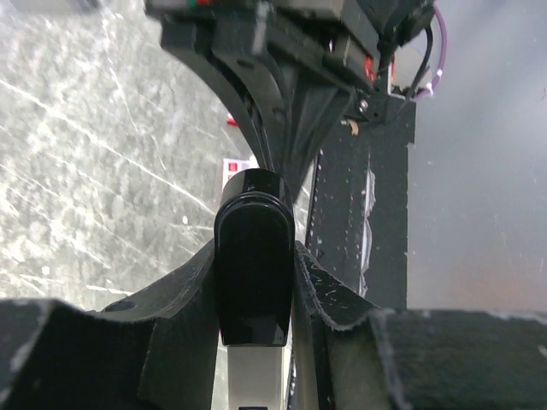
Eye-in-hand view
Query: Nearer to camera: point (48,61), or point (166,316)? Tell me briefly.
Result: Pretty sure it's point (166,316).
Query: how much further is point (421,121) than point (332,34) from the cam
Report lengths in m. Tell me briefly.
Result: Roughly 0.30 m.
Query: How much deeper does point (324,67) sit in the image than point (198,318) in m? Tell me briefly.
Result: Point (324,67) is 0.06 m farther back.
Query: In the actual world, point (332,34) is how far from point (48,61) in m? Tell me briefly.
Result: That's roughly 0.40 m.
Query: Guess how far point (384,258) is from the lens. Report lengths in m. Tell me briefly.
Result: 0.38 m.
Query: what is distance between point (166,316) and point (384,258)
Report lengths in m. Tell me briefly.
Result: Roughly 0.35 m in a straight line.
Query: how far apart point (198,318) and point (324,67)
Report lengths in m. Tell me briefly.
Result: ~0.12 m
